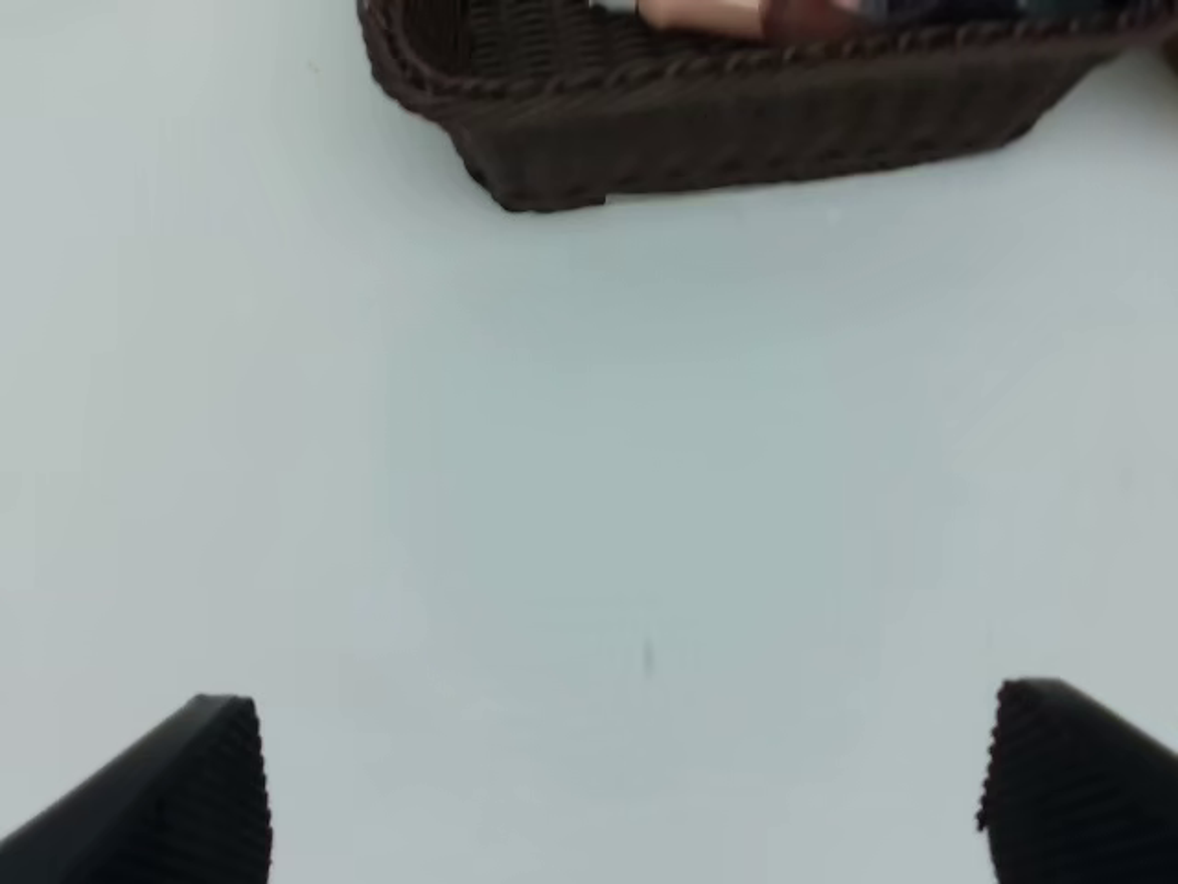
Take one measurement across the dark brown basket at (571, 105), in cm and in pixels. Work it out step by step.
Physical span ~ 25.4 cm
Edges: (404, 104), (1053, 104)
Apparent span = 1053 - 404 = 649 px
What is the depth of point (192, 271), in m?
0.46
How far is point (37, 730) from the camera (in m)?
0.40
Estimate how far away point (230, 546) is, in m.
0.42
